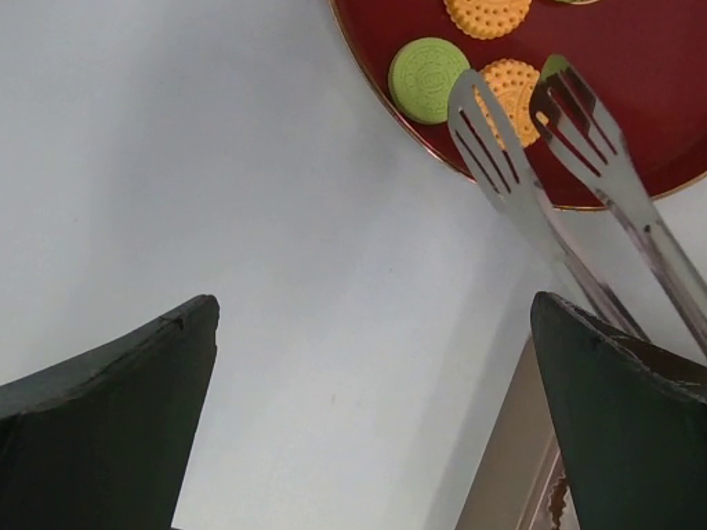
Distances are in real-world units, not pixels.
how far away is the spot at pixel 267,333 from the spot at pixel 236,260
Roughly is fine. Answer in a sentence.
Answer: The 3D distance between the spot at pixel 236,260 and the spot at pixel 267,333 comes to 4 centimeters.
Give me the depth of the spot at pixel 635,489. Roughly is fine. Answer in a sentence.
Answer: Measured from the camera, the spot at pixel 635,489 is 9 centimeters away.
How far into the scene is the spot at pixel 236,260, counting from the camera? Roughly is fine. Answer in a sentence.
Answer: From the lens, the spot at pixel 236,260 is about 28 centimeters away.
